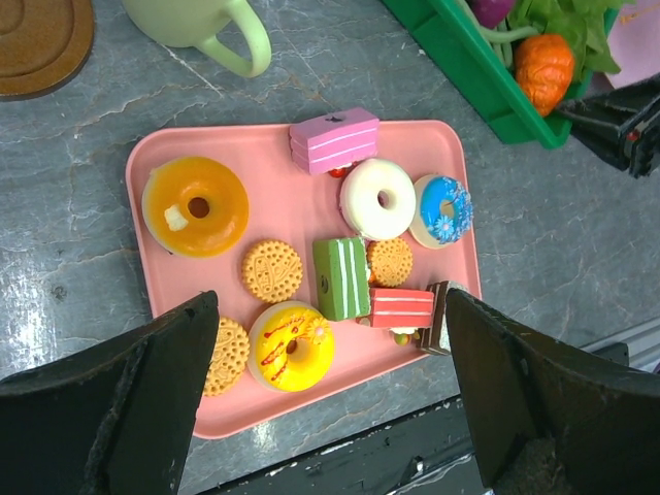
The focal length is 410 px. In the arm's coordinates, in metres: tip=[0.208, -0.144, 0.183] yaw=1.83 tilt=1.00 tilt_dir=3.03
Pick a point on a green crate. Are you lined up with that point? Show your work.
Green crate: at (452, 41)
Where the gripper would land if lowered vertically: (219, 283)
Offset right in the image ≈ 0.197 m
Offset up in the image ≈ 0.217 m
Image right, in the arm's axes = (cos(yaw), sin(yaw)) = (cos(1.83), sin(1.83)) = (-0.256, 0.967)
Image up, in the arm's axes = (-sin(yaw), cos(yaw)) = (-0.967, -0.256)
Move = offset right × image right + offset up × image up = 0.197 × (-0.256, 0.967) + 0.217 × (-0.967, -0.256) = (-0.260, 0.135) m
Goal = tip + move = (0.208, -0.144) + (-0.260, 0.135) = (-0.052, -0.009) m
Distance to move = √((-0.260)² + 0.135²) = 0.293 m
Lined up (within 0.02 m)? 0.293 ≥ 0.02, so no
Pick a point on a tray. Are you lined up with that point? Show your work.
Tray: at (294, 210)
Where the gripper would land if lowered vertically: (219, 283)
Offset right in the image ≈ 0.060 m
Offset up in the image ≈ 0.057 m
Image right, in the arm's axes = (cos(yaw), sin(yaw)) = (cos(1.83), sin(1.83)) = (-0.256, 0.967)
Image up, in the arm's axes = (-sin(yaw), cos(yaw)) = (-0.967, -0.256)
Move = offset right × image right + offset up × image up = 0.060 × (-0.256, 0.967) + 0.057 × (-0.967, -0.256) = (-0.070, 0.043) m
Goal = tip + move = (0.208, -0.144) + (-0.070, 0.043) = (0.138, -0.101) m
Distance to move = √((-0.070)² + 0.043²) = 0.082 m
Lined up (within 0.02 m)? 0.082 ≥ 0.02, so no
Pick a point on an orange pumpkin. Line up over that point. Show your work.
Orange pumpkin: at (543, 57)
Where the gripper would land if lowered vertically: (219, 283)
Offset right in the image ≈ 0.288 m
Offset up in the image ≈ 0.213 m
Image right, in the arm's axes = (cos(yaw), sin(yaw)) = (cos(1.83), sin(1.83)) = (-0.256, 0.967)
Image up, in the arm's axes = (-sin(yaw), cos(yaw)) = (-0.967, -0.256)
Move = offset right × image right + offset up × image up = 0.288 × (-0.256, 0.967) + 0.213 × (-0.967, -0.256) = (-0.280, 0.224) m
Goal = tip + move = (0.208, -0.144) + (-0.280, 0.224) = (-0.072, 0.080) m
Distance to move = √((-0.280)² + 0.224²) = 0.359 m
Lined up before moving (within 0.02 m)? 0.359 ≥ 0.02, so no
